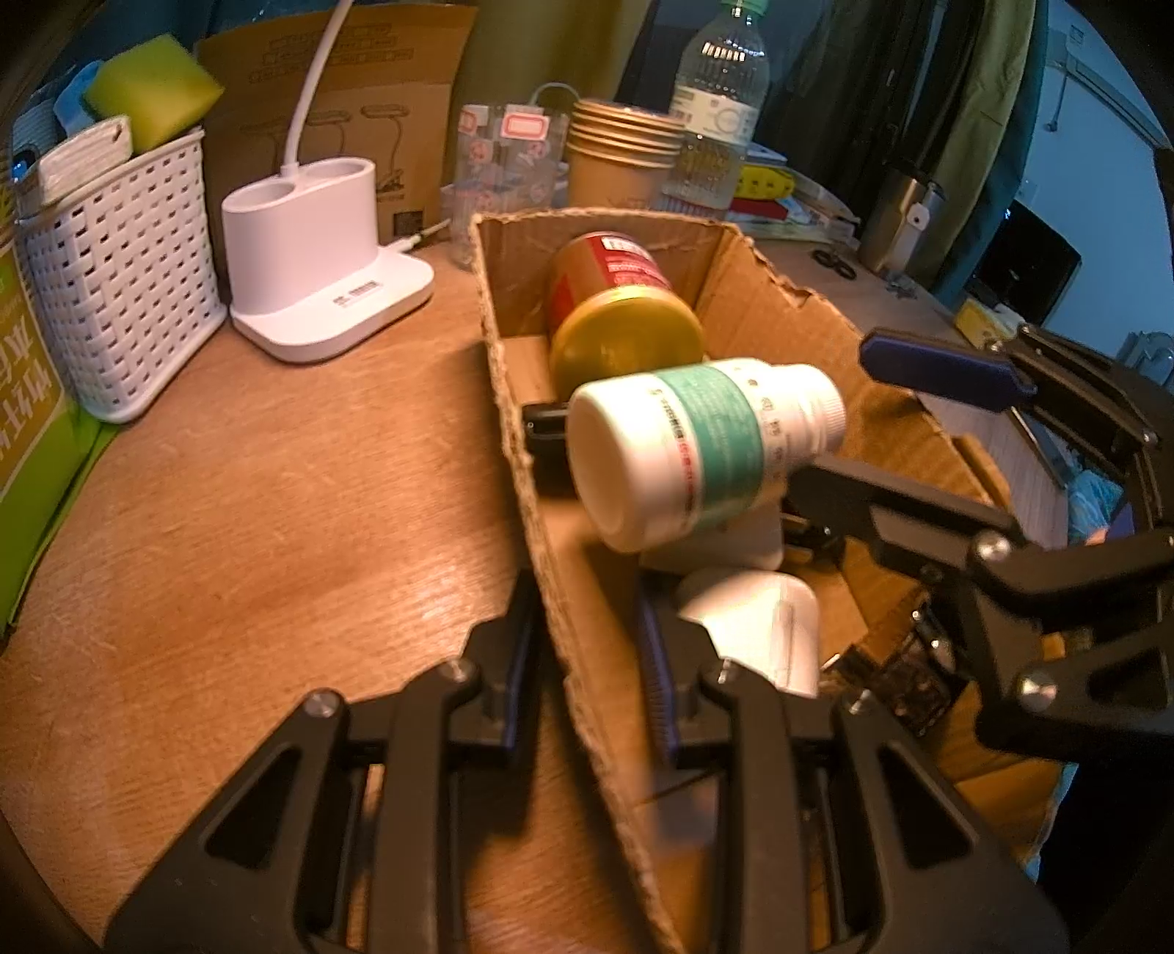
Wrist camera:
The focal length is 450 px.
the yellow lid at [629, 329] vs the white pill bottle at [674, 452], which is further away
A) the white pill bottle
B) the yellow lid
B) the yellow lid
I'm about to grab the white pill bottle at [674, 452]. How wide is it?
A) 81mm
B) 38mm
B) 38mm
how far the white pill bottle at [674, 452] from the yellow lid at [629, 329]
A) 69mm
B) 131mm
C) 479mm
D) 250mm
A) 69mm
